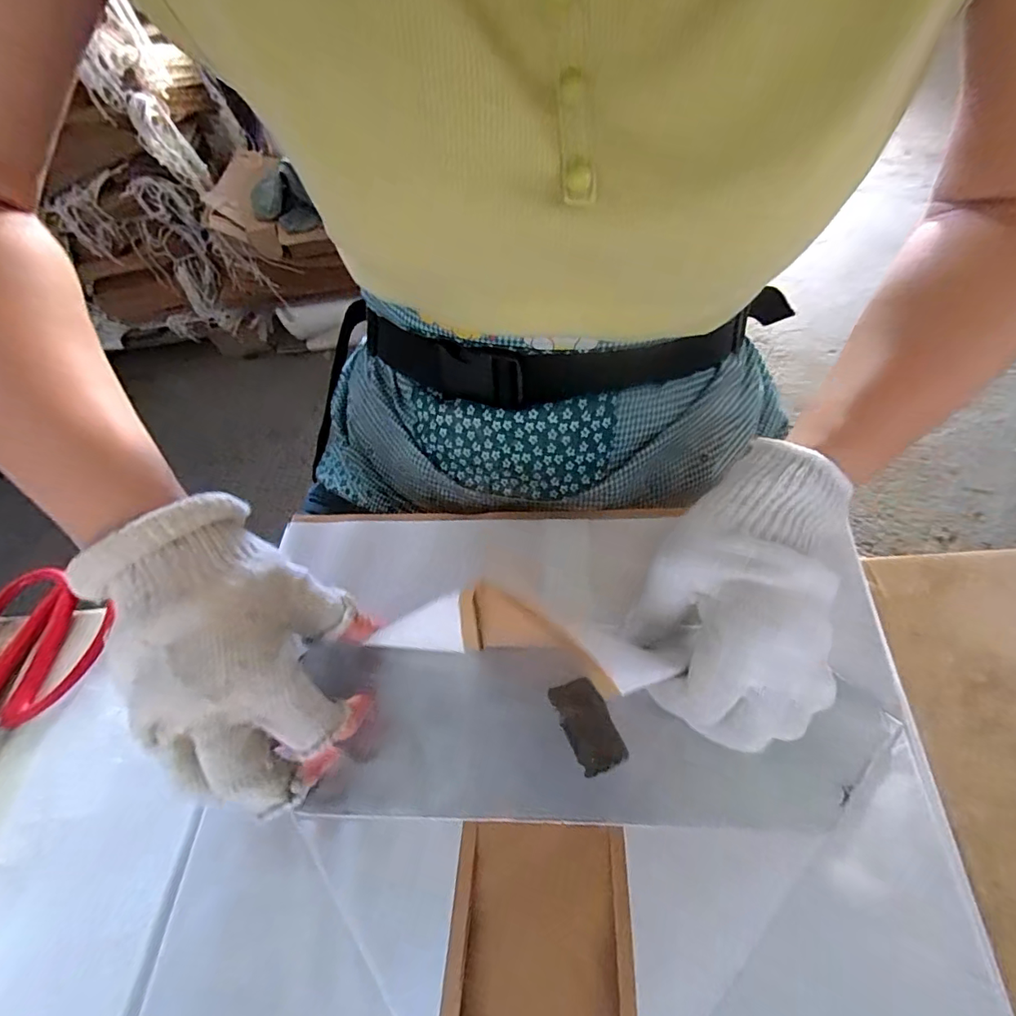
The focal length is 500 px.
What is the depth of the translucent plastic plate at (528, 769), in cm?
26.1
